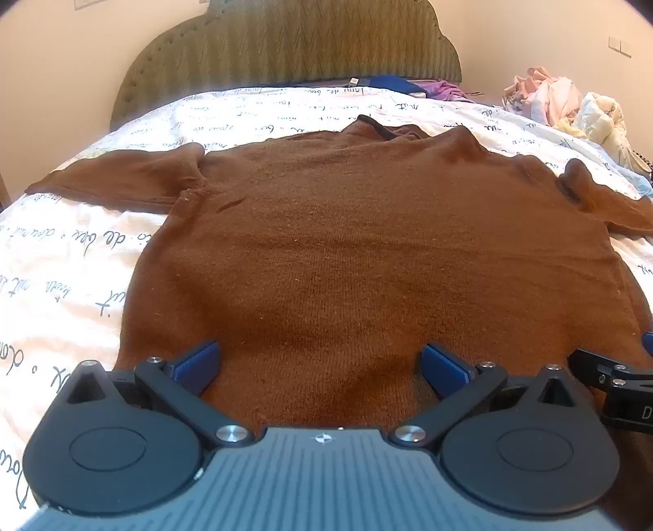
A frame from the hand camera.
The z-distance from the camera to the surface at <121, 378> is 3.1 inches.
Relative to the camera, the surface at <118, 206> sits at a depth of 9.3 inches.
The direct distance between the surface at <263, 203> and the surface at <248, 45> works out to 40.3 inches.
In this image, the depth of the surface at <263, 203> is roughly 9.2 inches.
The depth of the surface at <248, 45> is 33.9 inches.
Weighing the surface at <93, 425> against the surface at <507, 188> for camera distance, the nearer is the surface at <93, 425>.
